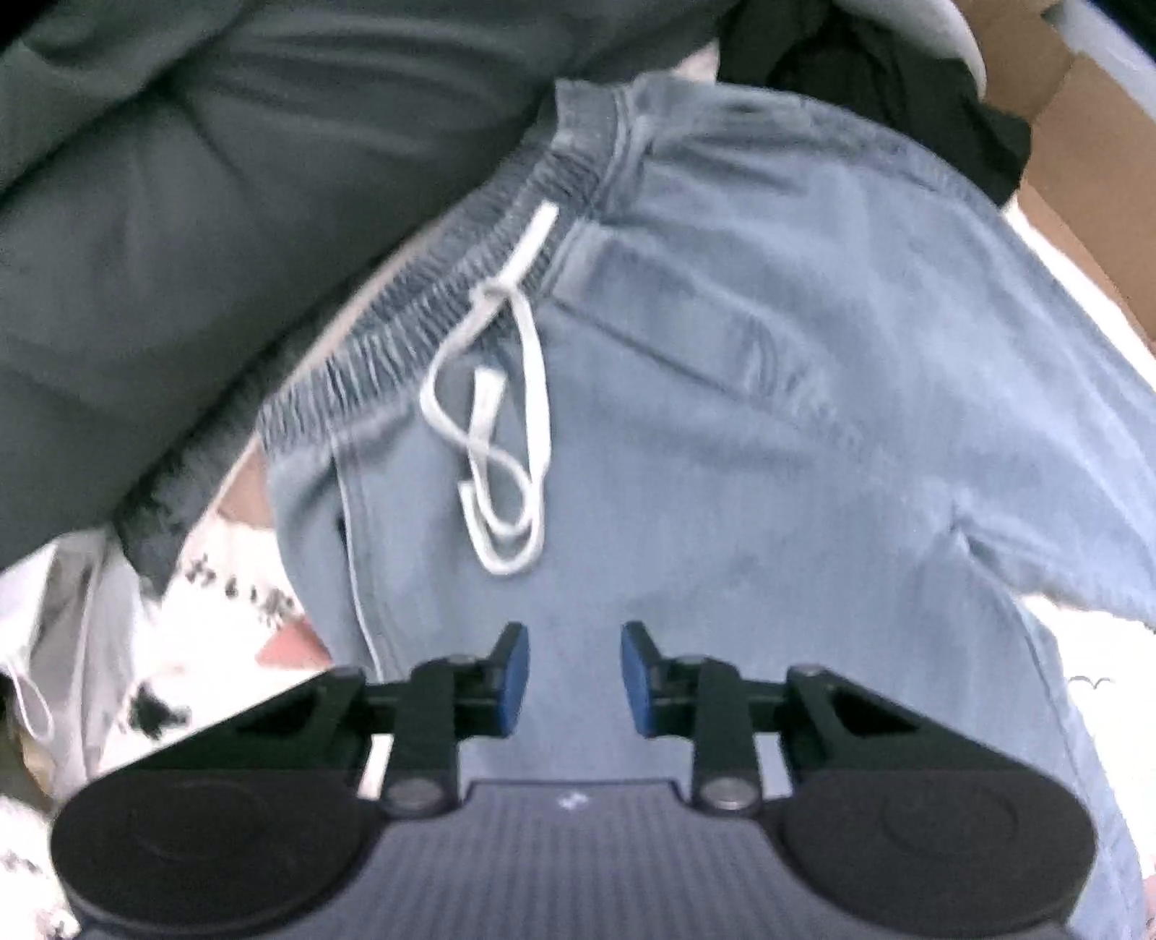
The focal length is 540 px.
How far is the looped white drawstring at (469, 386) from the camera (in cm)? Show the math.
True size ≈ 5.5 cm
Edges: (422, 385), (546, 389)
Apparent size = √((546 − 422)² + (389 − 385)²) = 124 px
Depth = focal length × true size ÷ apparent size = 540 × 5.5 ÷ 124 = 24.0 cm
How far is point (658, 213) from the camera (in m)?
0.250
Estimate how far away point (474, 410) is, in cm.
22.9
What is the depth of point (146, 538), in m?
0.261
